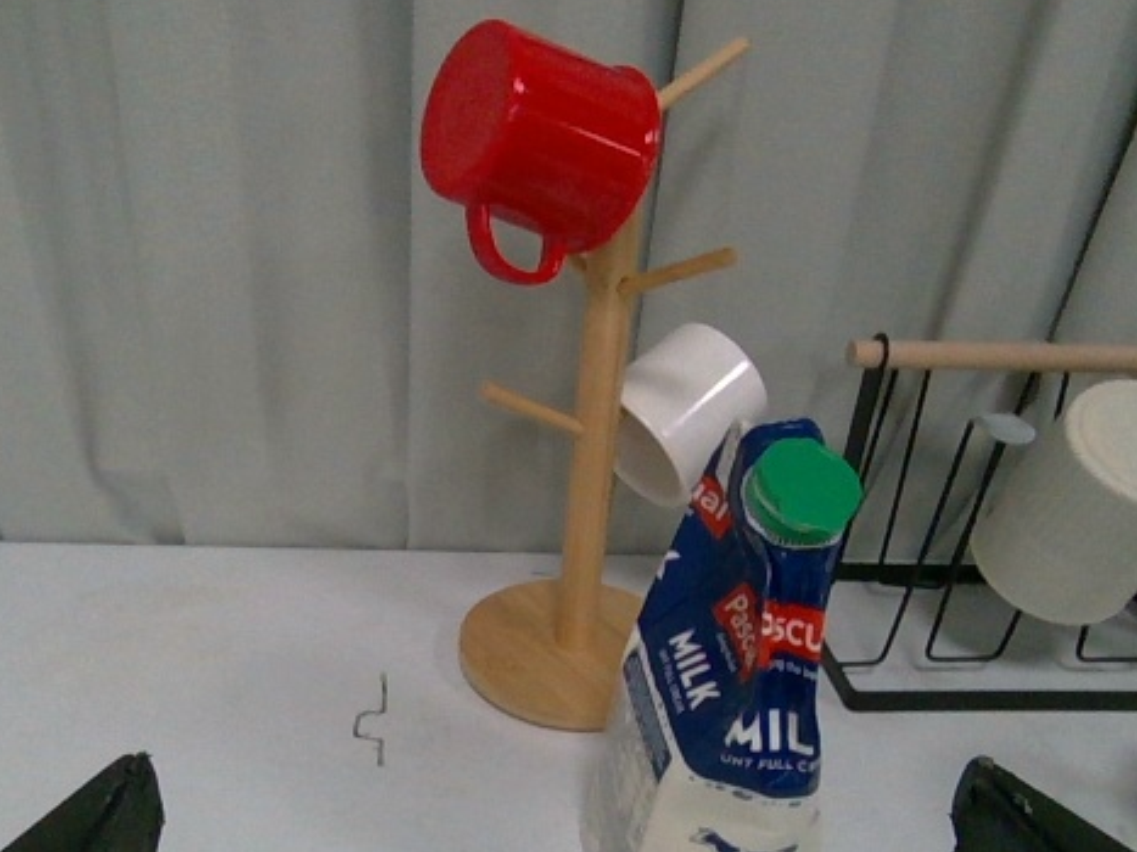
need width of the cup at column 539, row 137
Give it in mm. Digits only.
90
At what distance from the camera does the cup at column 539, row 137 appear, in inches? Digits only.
13.7
